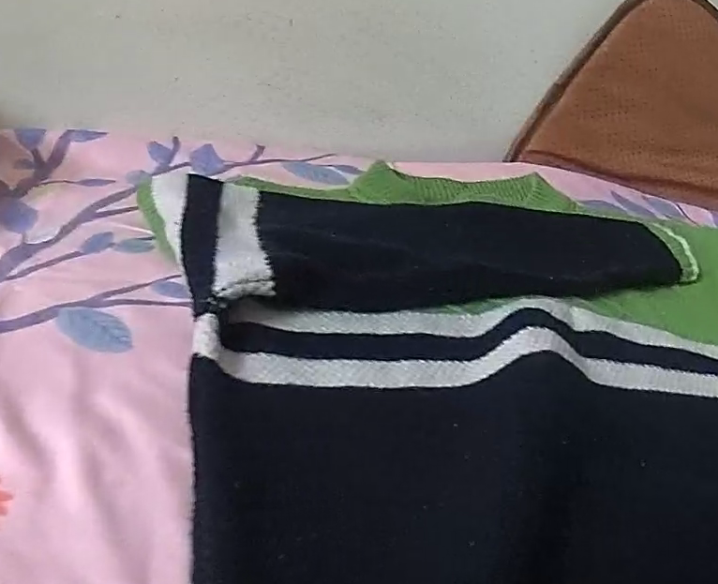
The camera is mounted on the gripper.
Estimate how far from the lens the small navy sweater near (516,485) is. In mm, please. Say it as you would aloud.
Two hundred thirty-four millimetres.
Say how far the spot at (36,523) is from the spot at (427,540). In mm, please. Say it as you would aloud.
One hundred thirty-one millimetres.
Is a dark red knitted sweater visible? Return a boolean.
False
